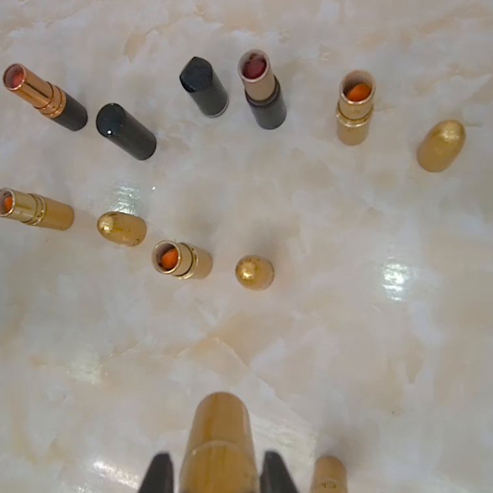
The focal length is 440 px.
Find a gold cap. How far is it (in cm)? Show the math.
Pixel: (441, 145)
Opposite edges: (425, 168), (459, 121)
Apparent span = sqrt((459 - 425)^2 + (168 - 121)^2) = 58 px
Actual span ≈ 2.9 cm
Depth = focal length * actual span / apparent span = 440 * 2.9 / 58 = 22.0 cm
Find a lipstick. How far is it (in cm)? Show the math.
Pixel: (40, 93)
Opposite edges: (6, 69), (84, 125)
Apparent span = sqrt((84 - 6)^2 + (125 - 69)^2) = 96 px
Actual span ≈ 6.0 cm
Depth = focal length * actual span / apparent span = 440 * 6.0 / 96 = 27.5 cm
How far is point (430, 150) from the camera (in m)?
0.228
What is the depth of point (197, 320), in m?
0.274
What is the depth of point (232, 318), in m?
0.269
